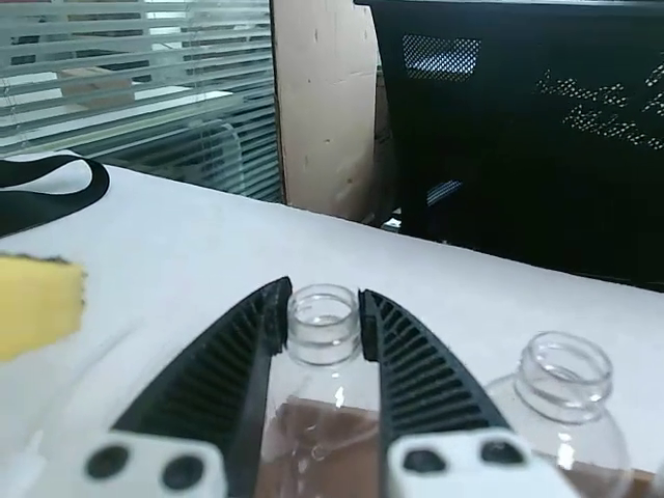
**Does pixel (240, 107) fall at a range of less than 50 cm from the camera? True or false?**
false

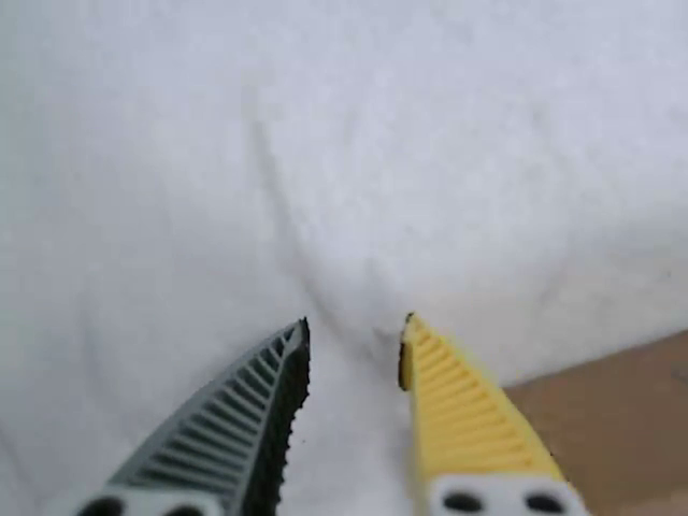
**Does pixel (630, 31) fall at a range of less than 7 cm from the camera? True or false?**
false

